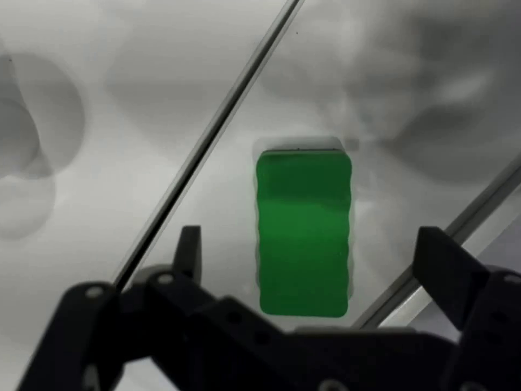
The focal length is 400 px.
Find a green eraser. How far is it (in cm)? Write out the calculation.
Pixel: (304, 177)
Endpoints: (303, 150), (303, 315)
Apparent size = 315 - 150 = 165 px
Physical size ~ 10.8 cm
Distance = focal length * physical size / apparent size = 400 * 10.8 / 165 = 26.2 cm
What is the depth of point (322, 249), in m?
0.251
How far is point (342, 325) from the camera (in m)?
0.277
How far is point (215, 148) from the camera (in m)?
0.262
